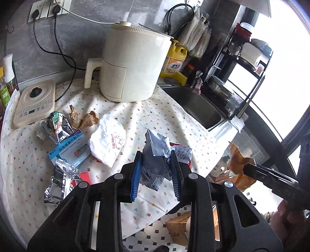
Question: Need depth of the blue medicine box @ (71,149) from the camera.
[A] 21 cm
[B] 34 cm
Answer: [A] 21 cm

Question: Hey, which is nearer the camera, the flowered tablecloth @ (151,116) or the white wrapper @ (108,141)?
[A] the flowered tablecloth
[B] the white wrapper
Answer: [B] the white wrapper

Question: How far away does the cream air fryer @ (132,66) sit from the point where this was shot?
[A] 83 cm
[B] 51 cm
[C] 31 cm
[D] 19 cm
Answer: [C] 31 cm

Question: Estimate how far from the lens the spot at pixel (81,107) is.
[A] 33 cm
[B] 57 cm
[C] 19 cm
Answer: [A] 33 cm

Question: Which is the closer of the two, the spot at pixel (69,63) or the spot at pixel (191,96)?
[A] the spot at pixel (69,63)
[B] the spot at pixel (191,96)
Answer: [A] the spot at pixel (69,63)

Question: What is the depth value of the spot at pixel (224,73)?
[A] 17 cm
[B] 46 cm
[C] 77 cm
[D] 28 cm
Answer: [C] 77 cm

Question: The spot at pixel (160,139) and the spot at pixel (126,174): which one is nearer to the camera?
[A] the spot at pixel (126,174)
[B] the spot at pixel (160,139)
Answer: [A] the spot at pixel (126,174)

